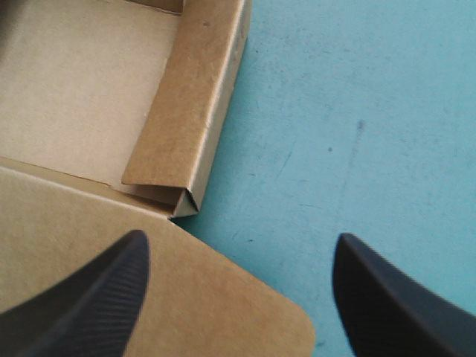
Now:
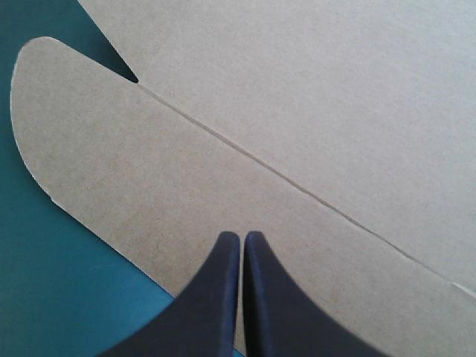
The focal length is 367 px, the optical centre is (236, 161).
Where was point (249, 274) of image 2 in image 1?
on the gripper
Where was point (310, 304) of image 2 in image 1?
on the gripper
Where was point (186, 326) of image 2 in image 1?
on the gripper
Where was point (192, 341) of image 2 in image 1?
on the gripper
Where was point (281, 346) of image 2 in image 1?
on the gripper
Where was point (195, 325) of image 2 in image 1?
on the gripper
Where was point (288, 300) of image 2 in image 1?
on the gripper
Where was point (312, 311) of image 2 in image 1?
on the gripper
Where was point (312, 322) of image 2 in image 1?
on the gripper
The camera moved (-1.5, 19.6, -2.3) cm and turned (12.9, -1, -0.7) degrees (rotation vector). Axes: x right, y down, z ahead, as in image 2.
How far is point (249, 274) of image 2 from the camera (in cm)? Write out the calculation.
Same point in image 1: it moves with the camera, so can't triangulate
Depth ≈ 9.5 cm
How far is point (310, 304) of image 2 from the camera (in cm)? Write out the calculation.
Same point in image 1: it moves with the camera, so can't triangulate
Depth ≈ 7.9 cm
